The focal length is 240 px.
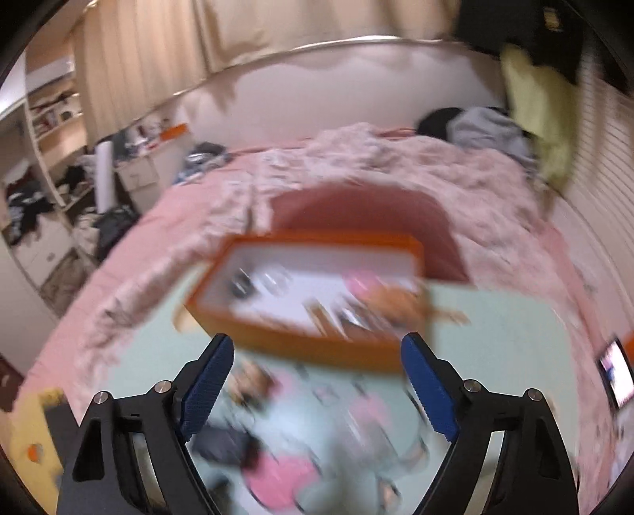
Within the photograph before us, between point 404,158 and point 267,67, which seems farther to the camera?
point 267,67

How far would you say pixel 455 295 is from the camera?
0.263 m

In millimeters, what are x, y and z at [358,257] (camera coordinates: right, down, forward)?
(49, -14, 284)

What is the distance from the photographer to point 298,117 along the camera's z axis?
1126 mm

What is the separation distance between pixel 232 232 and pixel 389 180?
39.7 cm

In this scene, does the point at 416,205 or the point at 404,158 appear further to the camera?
the point at 404,158

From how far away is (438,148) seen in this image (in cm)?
79.1

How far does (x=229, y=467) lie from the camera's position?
158 mm

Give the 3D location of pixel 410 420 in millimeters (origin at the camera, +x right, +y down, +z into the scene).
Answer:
(83, 133, 173)

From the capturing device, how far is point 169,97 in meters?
1.013

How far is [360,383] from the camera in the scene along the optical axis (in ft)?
0.687

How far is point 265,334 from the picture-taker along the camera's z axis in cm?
21.5

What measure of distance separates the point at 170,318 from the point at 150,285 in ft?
0.505

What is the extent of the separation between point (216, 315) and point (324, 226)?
0.184 meters

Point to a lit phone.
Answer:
(616, 376)

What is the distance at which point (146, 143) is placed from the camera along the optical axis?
104.5cm

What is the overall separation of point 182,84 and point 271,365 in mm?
1561

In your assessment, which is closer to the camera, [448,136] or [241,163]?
[448,136]

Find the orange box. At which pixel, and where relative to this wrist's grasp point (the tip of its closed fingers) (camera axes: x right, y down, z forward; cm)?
[309,317], offset (-0.9, 1.9, 14.9)
